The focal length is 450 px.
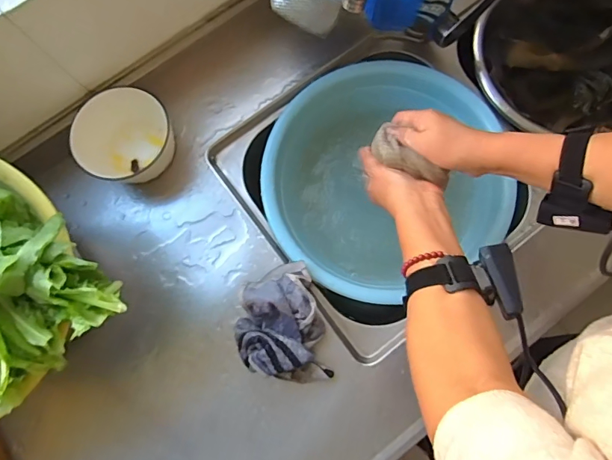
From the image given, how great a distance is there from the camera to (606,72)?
67.3 cm

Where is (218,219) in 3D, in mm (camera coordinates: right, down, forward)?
(-118, -15, 614)

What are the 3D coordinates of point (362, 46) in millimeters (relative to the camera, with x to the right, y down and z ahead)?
(87, -281, 669)

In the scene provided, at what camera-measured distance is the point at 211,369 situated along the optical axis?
0.576m

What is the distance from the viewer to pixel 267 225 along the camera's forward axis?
24.33 inches

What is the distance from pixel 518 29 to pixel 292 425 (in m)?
0.686

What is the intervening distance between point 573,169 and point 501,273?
119mm

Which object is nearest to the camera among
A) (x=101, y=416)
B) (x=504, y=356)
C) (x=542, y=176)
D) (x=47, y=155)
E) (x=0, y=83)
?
(x=504, y=356)

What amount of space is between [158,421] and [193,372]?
0.069m

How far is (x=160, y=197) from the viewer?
0.631m

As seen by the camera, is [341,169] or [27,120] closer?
[27,120]

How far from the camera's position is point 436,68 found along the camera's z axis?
64.2 centimetres

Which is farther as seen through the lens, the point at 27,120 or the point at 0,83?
the point at 27,120

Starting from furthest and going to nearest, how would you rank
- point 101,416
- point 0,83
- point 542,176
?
point 101,416 > point 0,83 > point 542,176

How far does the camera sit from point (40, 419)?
0.579m

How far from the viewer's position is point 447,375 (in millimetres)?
349

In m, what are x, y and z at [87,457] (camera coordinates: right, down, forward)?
(-0.262, 0.272, 0.564)

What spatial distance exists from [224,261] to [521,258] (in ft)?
1.277

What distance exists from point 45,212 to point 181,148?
221 millimetres

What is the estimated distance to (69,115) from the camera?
1.982 ft

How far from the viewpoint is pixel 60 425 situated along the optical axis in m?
0.574

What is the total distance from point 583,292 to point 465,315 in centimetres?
27.9

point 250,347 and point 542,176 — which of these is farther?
point 250,347
